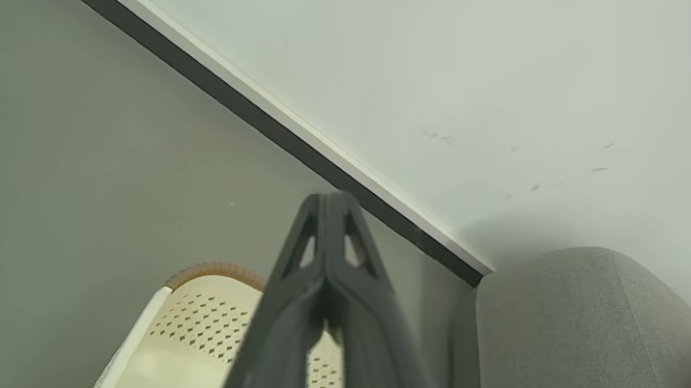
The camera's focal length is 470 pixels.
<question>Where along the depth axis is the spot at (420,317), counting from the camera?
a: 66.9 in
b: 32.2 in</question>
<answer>b</answer>
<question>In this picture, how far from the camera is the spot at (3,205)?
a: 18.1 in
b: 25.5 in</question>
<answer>a</answer>
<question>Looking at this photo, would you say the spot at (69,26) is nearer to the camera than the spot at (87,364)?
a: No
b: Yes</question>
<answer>a</answer>
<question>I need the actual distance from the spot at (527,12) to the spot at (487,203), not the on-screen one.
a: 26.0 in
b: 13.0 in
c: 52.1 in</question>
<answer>b</answer>
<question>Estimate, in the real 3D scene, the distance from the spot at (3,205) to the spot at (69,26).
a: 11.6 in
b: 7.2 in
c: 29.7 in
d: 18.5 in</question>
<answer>a</answer>
